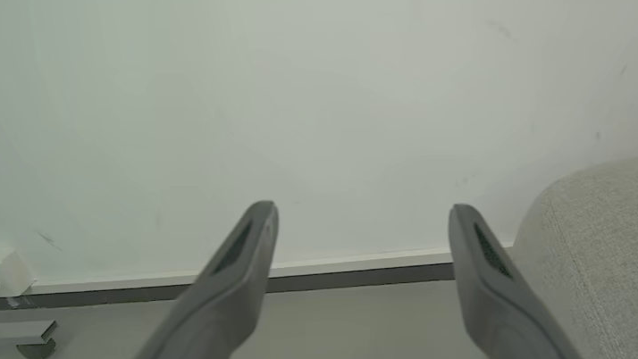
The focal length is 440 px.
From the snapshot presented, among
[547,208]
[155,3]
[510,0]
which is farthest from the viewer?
[155,3]

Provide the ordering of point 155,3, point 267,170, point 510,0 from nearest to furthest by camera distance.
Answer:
1. point 510,0
2. point 155,3
3. point 267,170

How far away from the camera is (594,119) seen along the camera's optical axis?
1.938 feet

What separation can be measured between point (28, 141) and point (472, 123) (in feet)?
2.527

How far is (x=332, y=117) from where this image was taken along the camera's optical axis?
0.681 meters

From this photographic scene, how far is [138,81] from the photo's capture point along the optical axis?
2.369 ft

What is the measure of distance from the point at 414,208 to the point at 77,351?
2.358 feet

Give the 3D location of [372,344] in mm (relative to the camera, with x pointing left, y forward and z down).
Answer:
(-87, 714, 274)

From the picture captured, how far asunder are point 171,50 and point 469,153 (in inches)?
18.83

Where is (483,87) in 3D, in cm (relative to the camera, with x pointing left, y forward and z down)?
(-23.5, 60.7, -13.2)

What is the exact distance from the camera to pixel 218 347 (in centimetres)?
8.1

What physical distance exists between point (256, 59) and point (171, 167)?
0.262 metres

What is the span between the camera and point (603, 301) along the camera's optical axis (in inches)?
10.86

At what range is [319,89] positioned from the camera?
66.3cm

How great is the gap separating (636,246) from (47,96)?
853 millimetres

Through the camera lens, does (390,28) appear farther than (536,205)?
Yes

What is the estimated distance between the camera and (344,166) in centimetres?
71.9

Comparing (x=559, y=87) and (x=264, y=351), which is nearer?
(x=559, y=87)

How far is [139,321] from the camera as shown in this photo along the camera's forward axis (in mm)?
928

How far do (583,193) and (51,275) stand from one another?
3.475 ft

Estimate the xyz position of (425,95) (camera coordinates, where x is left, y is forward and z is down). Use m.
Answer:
(-0.156, 0.631, -0.125)

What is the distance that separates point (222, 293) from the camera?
8.4 cm

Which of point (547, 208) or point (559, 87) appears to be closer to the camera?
point (547, 208)
